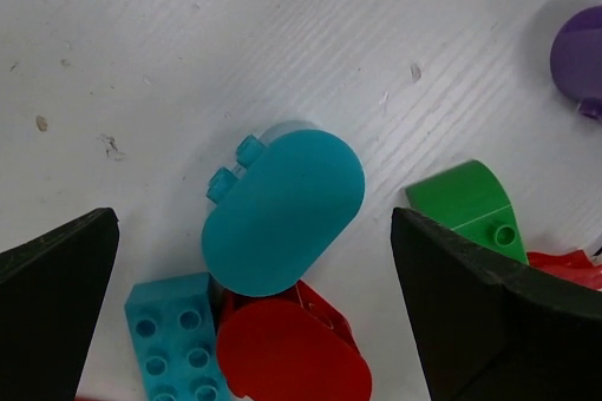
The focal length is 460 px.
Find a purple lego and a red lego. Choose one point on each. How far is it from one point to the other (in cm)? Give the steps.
Purple lego: at (597, 50), depth ≈ 15.9 cm
Red lego: at (287, 353), depth ≈ 16.3 cm
Difference across the image ≈ 15.2 cm
Depth difference = 16.3 − 15.9 = 0.4 cm
Straight-line distance = √(difference across the image² + depth difference²) = √(15.2² + 0.4²) = 15.2 cm
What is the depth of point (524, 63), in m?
0.182
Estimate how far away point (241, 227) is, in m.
0.153
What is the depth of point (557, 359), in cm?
6.4
